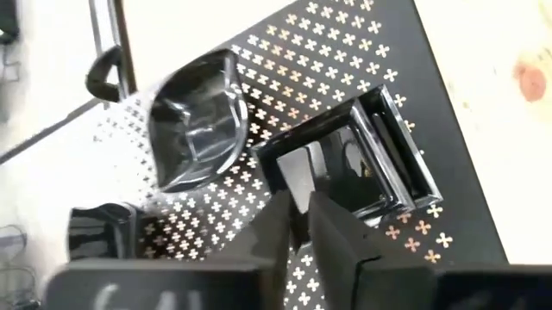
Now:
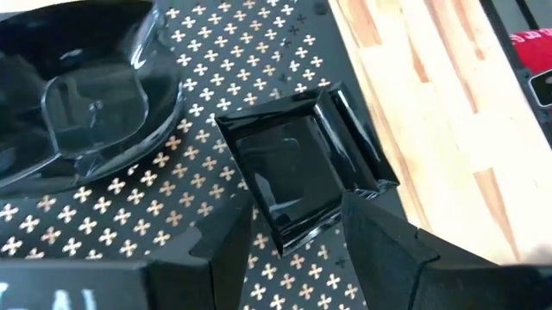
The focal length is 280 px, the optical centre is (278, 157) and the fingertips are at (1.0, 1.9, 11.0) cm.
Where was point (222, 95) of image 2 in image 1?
[292, 105]
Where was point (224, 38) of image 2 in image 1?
[291, 50]
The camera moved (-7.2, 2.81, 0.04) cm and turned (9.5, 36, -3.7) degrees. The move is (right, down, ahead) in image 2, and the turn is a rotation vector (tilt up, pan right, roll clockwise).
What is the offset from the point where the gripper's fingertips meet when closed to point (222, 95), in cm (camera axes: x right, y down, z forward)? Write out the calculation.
Match in image 1: (292, 105)
Lens distortion: small
With the camera's turn undone = (292, 105) rotated by (-9.5, -36, 3.7) degrees = (99, 143)
Parallax in x = 99 - 222 = -123 px
Pixels from centre = 99 - 278 = -179 px
Depth = (focal length · move right - pixels from centre · move ahead) / parallax = (280 · (-7.2) - (-179) · 0.04) / (-123) = (-2016 - (-7.16)) / (-123) = -2008.84 / (-123) = 16.3 cm
Right of the camera = (x - centre x) · depth / focal length = (222 - 278) · 16.3 / 280 = -3.3 cm
Down from the camera = (y - centre y) · depth / focal length = (95 - 157) · 16.3 / 280 = -3.6 cm
Offset = (right, down, depth) - fingertips = (-3.3, -3.6, 16.3) - (1.0, 1.9, 11.0) = (-4.3, -5.5, 5.3) cm
Is that point where the fingertips would close? no
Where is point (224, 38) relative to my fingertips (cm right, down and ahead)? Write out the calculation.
Match in image 1: (291, 50)
Lens distortion: small
With the camera's turn undone = (291, 50) rotated by (-9.5, -36, 3.7) degrees = (105, 83)
Parallax in x = 105 - 224 = -119 px
Pixels from centre = 105 - 278 = -173 px
Depth = (focal length · move right - pixels from centre · move ahead) / parallax = (280 · (-7.2) - (-173) · 0.04) / (-119) = (-2016 - (-6.92)) / (-119) = -2009.08 / (-119) = 16.9 cm
Right of the camera = (x - centre x) · depth / focal length = (224 - 278) · 16.9 / 280 = -3.3 cm
Down from the camera = (y - centre y) · depth / focal length = (38 - 157) · 16.9 / 280 = -7.2 cm
Offset = (right, down, depth) - fingertips = (-3.3, -7.2, 16.9) - (1.0, 1.9, 11.0) = (-4.3, -9.1, 5.9) cm
Is that point where the fingertips would close? no
